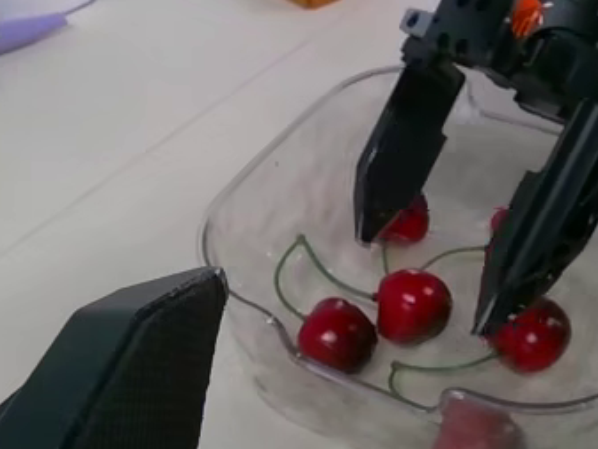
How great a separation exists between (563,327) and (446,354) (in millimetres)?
48

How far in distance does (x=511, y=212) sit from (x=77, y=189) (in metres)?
0.256

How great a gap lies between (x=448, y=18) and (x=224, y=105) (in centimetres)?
22.6

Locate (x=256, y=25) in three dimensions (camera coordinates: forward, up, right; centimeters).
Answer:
(49.7, 13.8, -2.9)

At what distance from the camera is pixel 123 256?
1.118 ft

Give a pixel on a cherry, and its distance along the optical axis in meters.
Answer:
(416, 307), 0.266 meters

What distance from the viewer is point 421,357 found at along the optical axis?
0.274 meters

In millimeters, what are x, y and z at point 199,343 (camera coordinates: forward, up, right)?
(92, -15, -12)

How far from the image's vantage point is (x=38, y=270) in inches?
13.43

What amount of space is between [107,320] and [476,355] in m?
0.220

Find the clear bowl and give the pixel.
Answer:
[235,240]

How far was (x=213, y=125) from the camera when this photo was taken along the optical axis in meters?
0.414

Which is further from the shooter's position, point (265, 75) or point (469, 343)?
point (265, 75)

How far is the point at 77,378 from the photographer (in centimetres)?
6.8

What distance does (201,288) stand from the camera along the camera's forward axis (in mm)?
92

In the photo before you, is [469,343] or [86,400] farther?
[469,343]

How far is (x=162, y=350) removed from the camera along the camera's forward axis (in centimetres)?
8.0

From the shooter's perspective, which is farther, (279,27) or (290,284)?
(279,27)

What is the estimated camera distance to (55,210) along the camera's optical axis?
0.373 m
